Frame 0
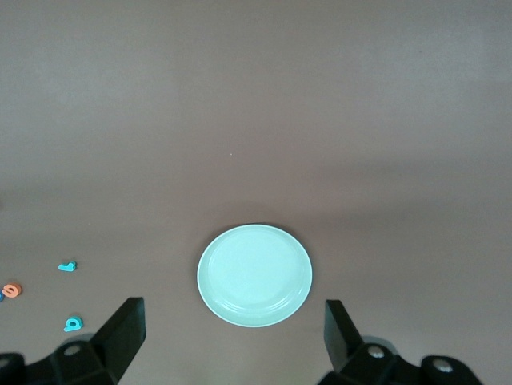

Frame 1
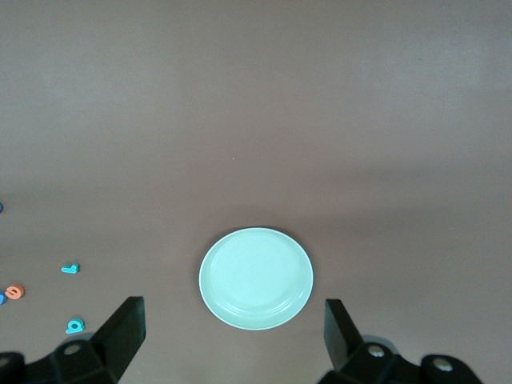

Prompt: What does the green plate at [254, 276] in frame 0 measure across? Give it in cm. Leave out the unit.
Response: 20

